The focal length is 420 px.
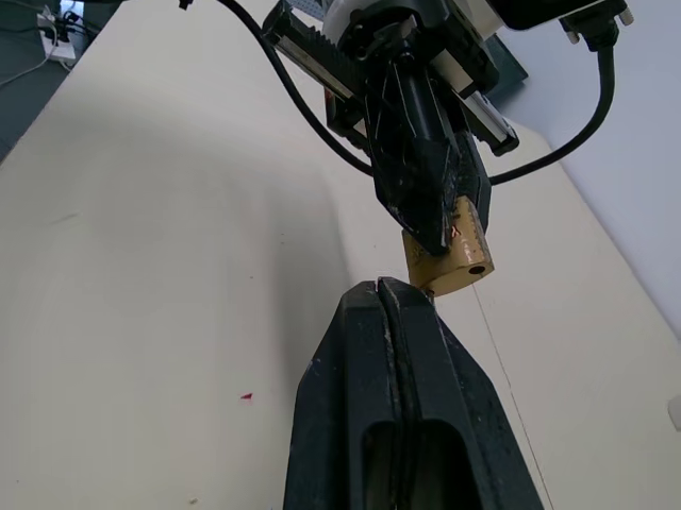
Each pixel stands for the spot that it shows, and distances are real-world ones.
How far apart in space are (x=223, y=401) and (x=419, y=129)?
0.572 ft

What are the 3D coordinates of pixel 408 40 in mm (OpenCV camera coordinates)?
(24, -71, 137)

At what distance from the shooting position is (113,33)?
36.8cm

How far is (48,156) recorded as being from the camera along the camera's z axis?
26.4cm

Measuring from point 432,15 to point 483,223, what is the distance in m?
0.068

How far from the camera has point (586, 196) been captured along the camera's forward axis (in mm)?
741

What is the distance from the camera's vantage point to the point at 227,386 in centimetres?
22.8

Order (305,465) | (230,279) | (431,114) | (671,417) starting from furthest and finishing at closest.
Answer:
(671,417) > (230,279) > (431,114) > (305,465)

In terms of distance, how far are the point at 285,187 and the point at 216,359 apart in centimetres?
16.6

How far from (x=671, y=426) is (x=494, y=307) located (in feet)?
0.769

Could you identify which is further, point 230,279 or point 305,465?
point 230,279

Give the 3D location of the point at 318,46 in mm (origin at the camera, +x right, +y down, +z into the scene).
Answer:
(-5, -67, 133)

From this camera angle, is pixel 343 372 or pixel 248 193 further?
pixel 248 193

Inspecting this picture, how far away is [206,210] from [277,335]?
0.342 feet

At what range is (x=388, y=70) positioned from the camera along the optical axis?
5.43 inches

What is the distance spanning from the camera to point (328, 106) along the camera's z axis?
0.537 feet

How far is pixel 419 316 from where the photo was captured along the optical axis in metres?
0.073

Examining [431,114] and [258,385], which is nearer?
[431,114]

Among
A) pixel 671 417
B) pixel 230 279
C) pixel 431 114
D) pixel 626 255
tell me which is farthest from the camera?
pixel 626 255

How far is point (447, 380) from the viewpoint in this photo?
6.3 centimetres

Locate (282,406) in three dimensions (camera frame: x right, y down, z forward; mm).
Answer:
(-30, 85, 236)

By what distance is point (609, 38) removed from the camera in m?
0.153

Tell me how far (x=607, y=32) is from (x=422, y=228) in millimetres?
113
